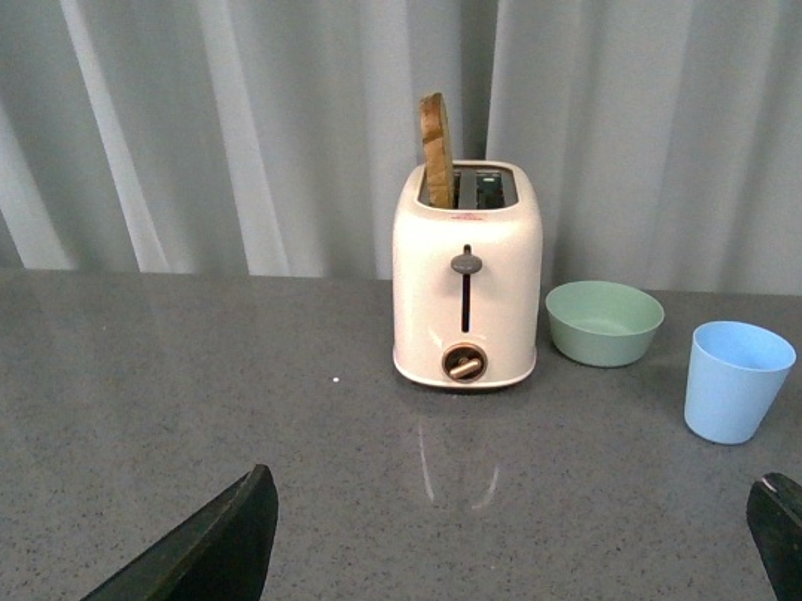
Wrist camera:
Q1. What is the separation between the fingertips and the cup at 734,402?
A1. ~0.428 m

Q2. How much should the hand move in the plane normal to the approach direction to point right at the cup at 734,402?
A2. right: 0.215 m / down: 0.192 m

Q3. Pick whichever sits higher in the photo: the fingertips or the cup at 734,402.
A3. the cup at 734,402

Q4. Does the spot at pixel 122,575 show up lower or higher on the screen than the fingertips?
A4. lower

